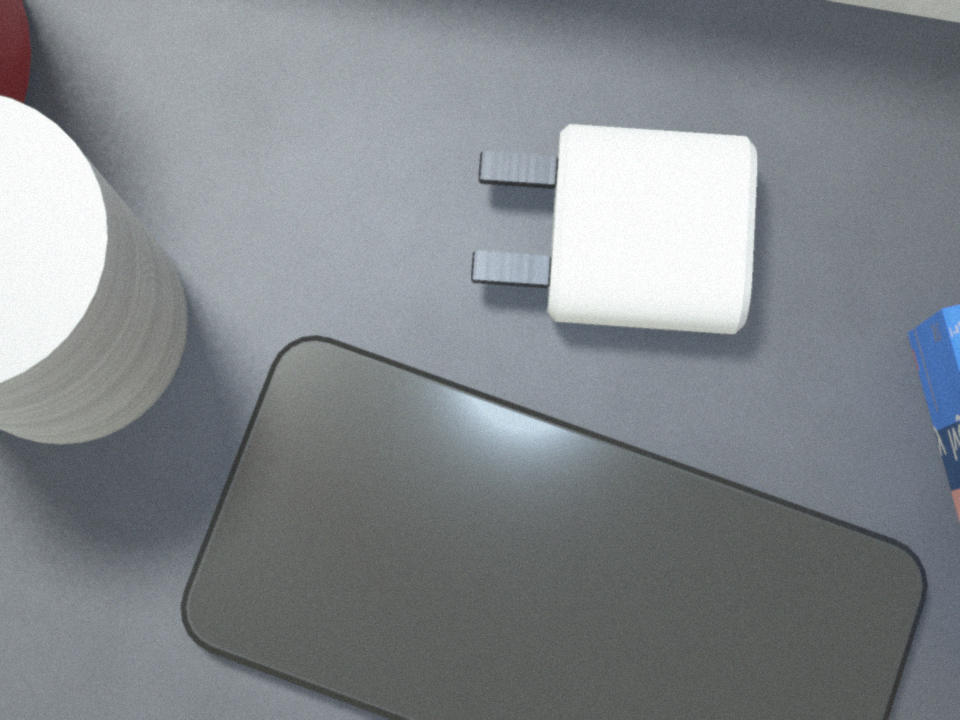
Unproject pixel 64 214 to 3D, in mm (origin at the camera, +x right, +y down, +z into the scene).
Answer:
(-72, -25, 283)

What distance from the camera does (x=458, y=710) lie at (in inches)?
13.29

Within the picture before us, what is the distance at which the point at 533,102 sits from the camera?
367mm

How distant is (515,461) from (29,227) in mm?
115

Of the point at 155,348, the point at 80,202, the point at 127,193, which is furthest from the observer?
the point at 127,193

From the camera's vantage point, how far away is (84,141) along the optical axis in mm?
366

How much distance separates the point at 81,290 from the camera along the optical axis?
0.28 meters

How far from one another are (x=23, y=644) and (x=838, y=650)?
171 millimetres

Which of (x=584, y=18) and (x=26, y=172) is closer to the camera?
(x=26, y=172)

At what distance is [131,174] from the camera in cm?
36.5

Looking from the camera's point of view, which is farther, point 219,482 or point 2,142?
point 219,482

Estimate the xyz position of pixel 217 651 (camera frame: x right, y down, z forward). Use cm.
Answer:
(-5.4, 6.0, 34.1)

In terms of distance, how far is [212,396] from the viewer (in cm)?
35.7

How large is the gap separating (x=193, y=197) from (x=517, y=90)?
76 millimetres

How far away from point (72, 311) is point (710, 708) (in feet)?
0.50

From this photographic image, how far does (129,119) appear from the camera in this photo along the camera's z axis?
0.37 metres

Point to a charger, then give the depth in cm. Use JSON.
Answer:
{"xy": [637, 228], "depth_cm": 34.1}

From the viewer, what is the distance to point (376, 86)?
0.37 meters
